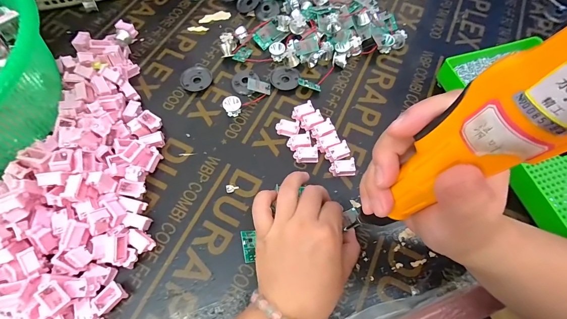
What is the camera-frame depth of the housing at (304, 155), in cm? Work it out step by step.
Edge pixels: (292, 155), (318, 155)
Real size across the view ≈ 3.2 cm
Size in pixels = 318 - 292 = 26 px
Focal length ≈ 290 px
Depth = focal length × real size / size in pixels = 290 × 3.2 / 26 = 35.7 cm
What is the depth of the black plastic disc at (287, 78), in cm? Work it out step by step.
Edge pixels: (270, 76), (300, 76)
Real size across the view ≈ 4.3 cm
Size in pixels = 300 - 270 = 30 px
Depth = focal length × real size / size in pixels = 290 × 4.3 / 30 = 41.6 cm
